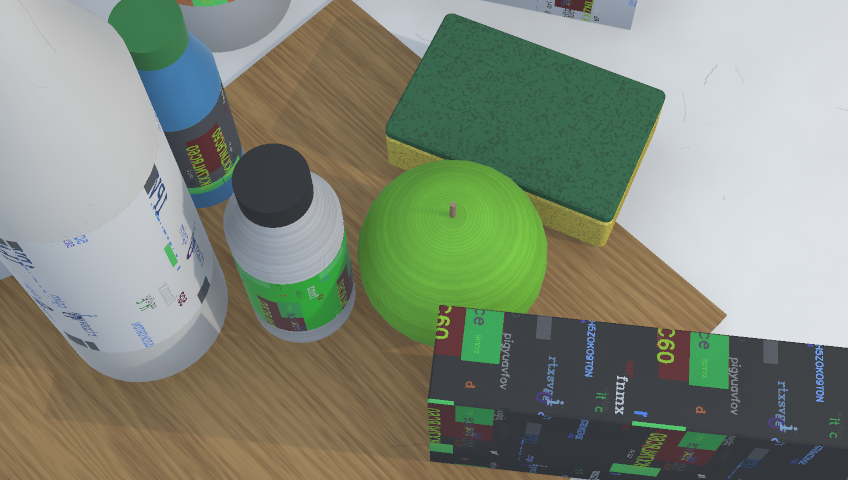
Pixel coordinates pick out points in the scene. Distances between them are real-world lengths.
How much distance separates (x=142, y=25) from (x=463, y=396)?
0.637ft

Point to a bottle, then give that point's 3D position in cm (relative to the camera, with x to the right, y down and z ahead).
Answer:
[183,95], at (-10.0, -6.0, 50.3)

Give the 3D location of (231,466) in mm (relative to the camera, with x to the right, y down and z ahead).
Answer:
(-85, 100, 532)

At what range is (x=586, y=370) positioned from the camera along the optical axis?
45.5 cm

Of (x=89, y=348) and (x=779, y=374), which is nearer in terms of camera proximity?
(x=779, y=374)

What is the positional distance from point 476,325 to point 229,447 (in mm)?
141

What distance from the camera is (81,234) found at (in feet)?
1.35

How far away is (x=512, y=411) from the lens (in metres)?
0.45

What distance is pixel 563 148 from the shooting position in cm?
55.8

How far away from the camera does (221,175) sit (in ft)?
1.86

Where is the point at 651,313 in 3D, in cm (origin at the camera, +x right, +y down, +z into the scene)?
(10.5, 3.4, 55.9)

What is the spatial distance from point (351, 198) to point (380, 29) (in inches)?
3.90

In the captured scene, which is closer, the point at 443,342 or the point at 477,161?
the point at 443,342

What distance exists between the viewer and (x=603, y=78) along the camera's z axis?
1.881 feet

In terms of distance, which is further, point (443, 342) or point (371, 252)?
point (371, 252)

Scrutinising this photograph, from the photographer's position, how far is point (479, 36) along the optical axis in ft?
1.92

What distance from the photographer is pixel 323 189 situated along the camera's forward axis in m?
0.49

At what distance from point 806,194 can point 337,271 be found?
0.24 meters
